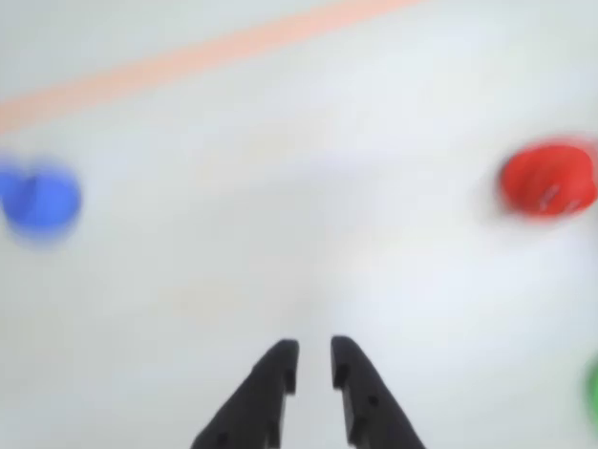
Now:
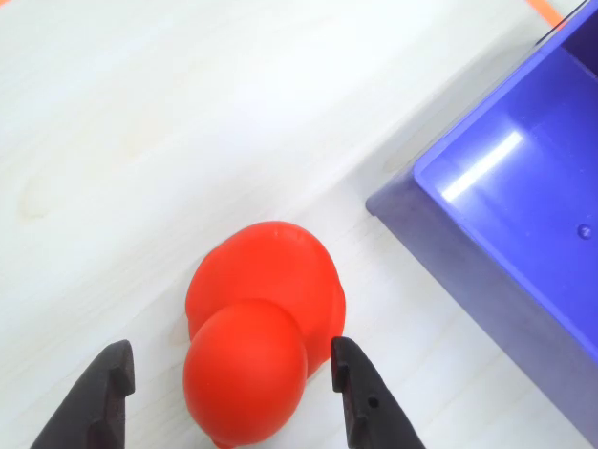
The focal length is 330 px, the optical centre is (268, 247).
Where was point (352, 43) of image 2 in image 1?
out of view
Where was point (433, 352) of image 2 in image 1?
out of view
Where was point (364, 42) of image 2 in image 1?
out of view
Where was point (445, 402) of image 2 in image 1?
out of view
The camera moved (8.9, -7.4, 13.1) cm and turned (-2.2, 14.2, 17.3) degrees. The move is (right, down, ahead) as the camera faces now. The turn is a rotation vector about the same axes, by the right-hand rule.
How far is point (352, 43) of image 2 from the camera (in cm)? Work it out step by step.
In image 1: out of view, so can't triangulate
Depth ≈ 11.3 cm
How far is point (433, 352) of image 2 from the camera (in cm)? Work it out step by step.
In image 1: out of view, so can't triangulate
Depth ≈ 9.6 cm
